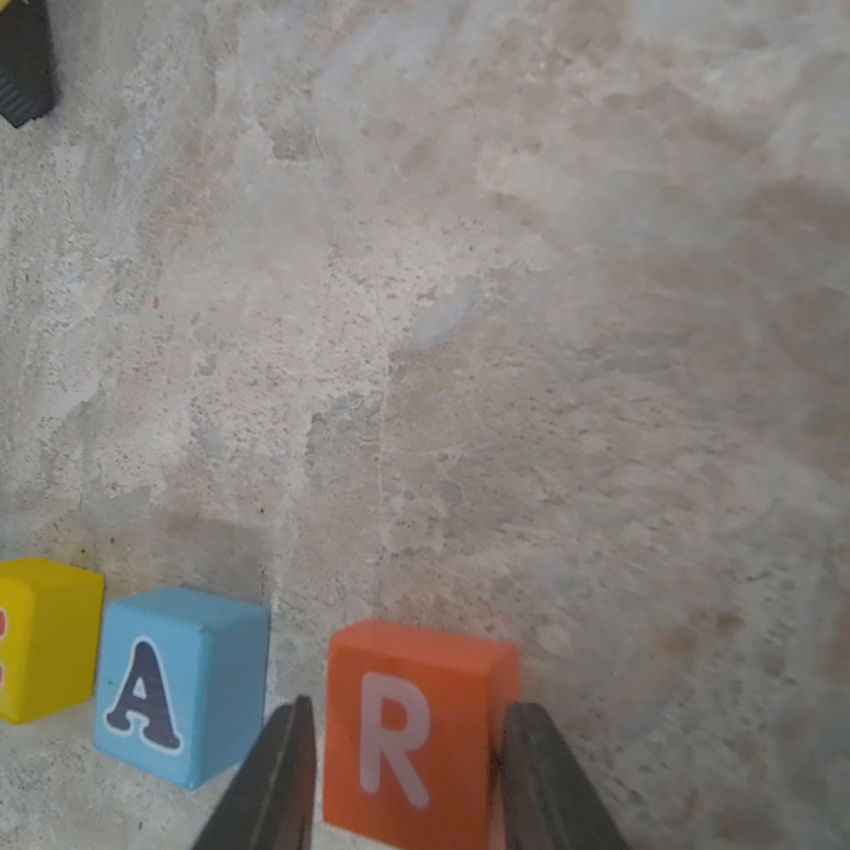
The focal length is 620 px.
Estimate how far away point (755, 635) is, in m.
0.094
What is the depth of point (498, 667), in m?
0.100
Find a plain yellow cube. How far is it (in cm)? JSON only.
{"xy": [29, 604], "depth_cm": 14.8}
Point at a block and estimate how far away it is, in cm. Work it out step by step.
Location: (184, 642)
Opposite edges: (98, 681), (264, 694)
Size in pixels = √((264 - 98)² + (694 - 681)²) = 167 px
Real size ≈ 3.5 cm
Distance = focal length × real size / size in pixels = 620 × 3.5 / 167 = 13.0 cm
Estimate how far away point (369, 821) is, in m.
0.101
